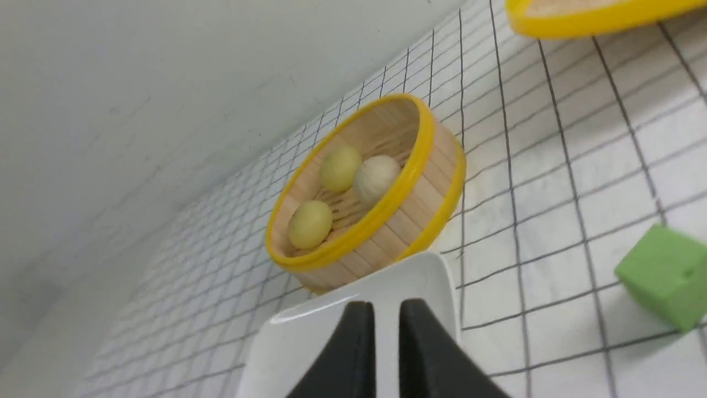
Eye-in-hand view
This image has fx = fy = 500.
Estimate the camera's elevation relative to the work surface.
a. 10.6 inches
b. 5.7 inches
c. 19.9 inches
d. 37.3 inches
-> a.
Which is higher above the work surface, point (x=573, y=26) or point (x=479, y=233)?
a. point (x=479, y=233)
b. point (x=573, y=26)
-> b.
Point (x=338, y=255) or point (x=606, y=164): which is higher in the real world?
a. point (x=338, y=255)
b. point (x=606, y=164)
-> a.
